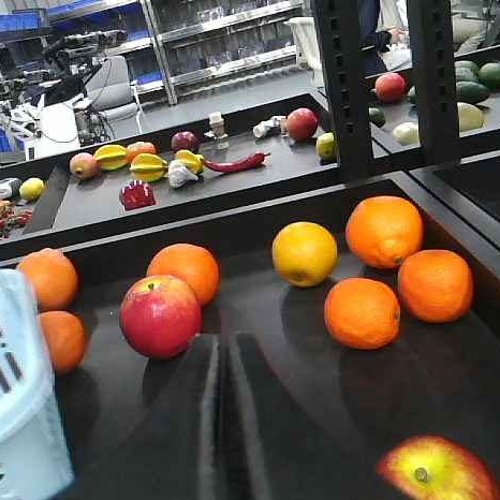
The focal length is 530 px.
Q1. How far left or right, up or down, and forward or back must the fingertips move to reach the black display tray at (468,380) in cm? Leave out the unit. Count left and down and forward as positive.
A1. -22.5, 21.9, 29.9

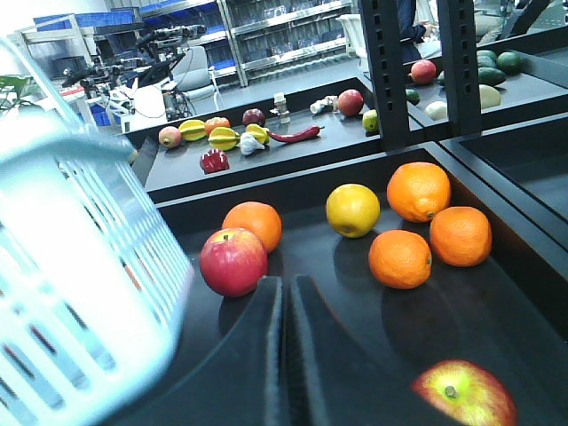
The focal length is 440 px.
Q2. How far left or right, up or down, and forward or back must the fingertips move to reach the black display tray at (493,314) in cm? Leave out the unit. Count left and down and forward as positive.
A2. -22.9, 21.6, 29.6

